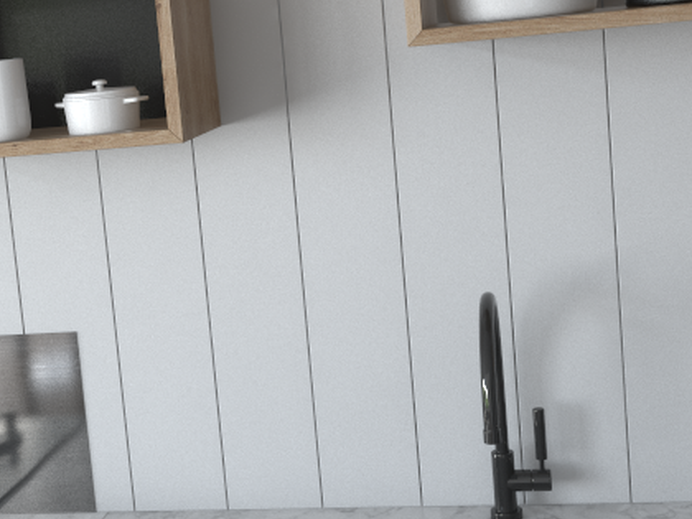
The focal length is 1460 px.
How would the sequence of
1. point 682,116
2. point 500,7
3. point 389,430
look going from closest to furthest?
point 500,7 → point 682,116 → point 389,430

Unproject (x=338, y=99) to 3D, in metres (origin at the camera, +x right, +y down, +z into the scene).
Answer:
(-0.01, -0.24, 2.16)

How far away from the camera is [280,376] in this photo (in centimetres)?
225

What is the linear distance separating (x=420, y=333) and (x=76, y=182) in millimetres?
578

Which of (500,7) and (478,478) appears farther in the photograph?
(478,478)

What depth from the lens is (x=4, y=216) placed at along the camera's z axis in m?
2.26

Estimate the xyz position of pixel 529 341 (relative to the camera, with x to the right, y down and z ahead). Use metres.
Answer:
(0.27, 0.12, 2.19)

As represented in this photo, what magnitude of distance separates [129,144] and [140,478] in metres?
0.61

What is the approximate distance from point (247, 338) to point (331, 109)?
0.38 meters

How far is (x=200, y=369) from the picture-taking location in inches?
89.1

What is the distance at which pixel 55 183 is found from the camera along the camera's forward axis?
88.1 inches

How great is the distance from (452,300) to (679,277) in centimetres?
32

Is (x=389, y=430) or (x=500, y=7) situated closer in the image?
(x=500, y=7)

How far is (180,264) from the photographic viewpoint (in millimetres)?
2237

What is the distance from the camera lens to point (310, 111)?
217cm

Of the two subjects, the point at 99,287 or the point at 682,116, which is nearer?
the point at 682,116

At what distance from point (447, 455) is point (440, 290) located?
10.0 inches

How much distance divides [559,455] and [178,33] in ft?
2.78

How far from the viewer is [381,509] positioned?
2.26 meters

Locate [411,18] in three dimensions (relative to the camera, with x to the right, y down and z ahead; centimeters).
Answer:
(8, -30, 184)

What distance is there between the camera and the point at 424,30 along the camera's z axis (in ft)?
6.05

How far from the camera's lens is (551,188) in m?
2.15

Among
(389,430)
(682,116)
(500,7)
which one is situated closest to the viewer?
(500,7)
